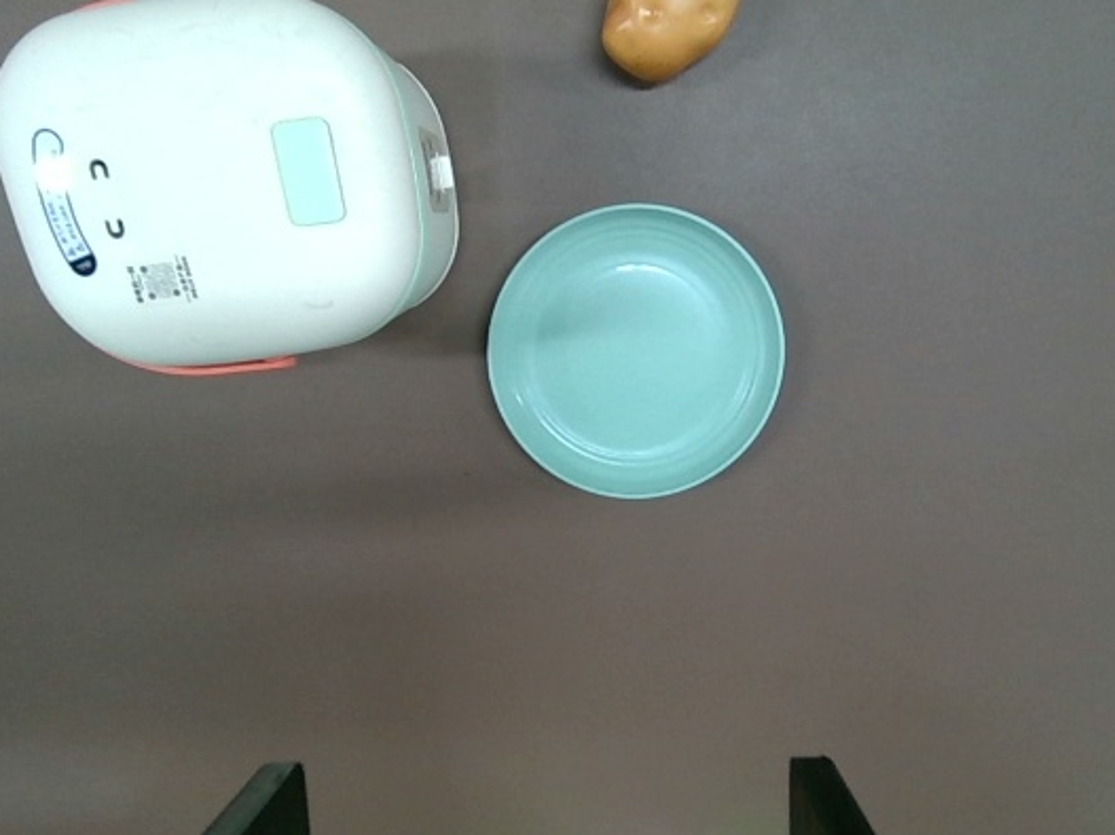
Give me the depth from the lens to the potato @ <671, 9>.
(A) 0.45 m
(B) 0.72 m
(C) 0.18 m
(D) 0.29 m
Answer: A
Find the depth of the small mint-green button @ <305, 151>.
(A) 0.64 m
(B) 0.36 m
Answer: B
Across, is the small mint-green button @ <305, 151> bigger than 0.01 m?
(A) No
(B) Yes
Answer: B
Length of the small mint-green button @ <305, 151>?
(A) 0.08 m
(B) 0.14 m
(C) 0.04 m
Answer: C
